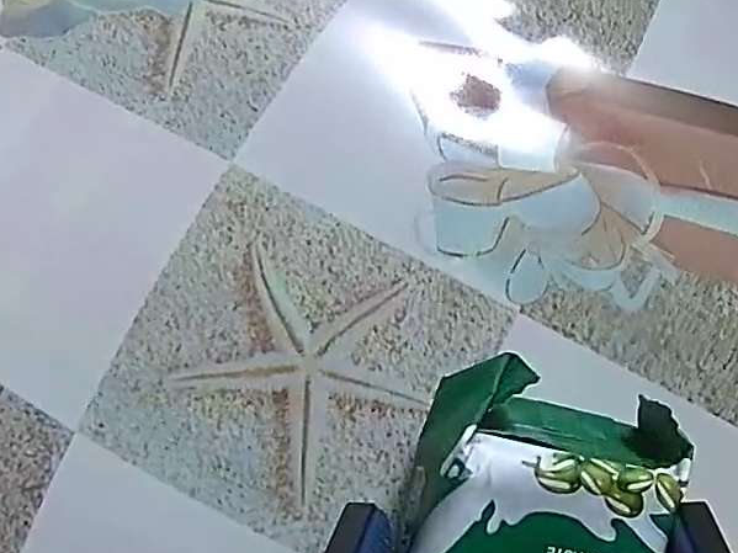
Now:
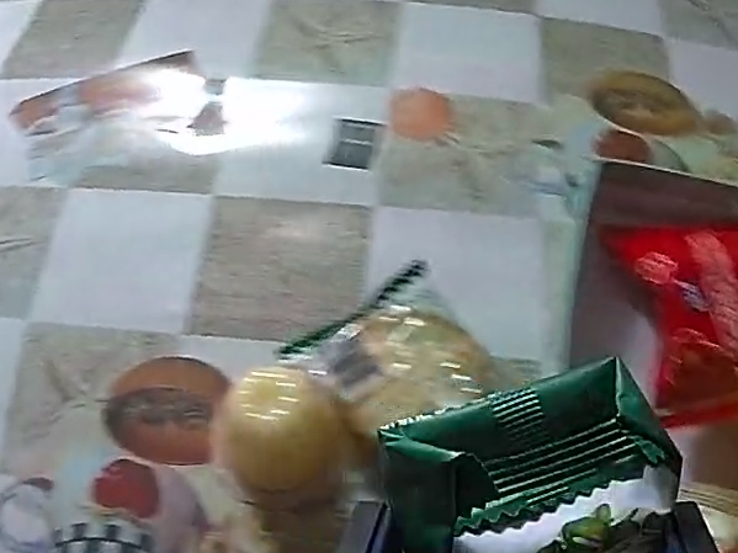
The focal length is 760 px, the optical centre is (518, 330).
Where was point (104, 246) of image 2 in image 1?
hidden
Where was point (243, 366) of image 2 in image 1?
out of view
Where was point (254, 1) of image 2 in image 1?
out of view
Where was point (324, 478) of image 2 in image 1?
out of view
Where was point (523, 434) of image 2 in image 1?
moved
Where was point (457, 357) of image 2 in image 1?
out of view
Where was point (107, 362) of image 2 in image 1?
out of view
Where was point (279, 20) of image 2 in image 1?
out of view
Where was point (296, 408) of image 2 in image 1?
out of view
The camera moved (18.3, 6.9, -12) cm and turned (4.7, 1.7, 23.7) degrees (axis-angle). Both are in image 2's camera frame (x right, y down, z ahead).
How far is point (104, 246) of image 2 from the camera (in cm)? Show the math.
In image 1: hidden, so can't triangulate
Estimated depth ≈ 26.5 cm
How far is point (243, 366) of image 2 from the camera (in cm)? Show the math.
In image 1: out of view, so can't triangulate
Estimated depth ≈ 25.5 cm
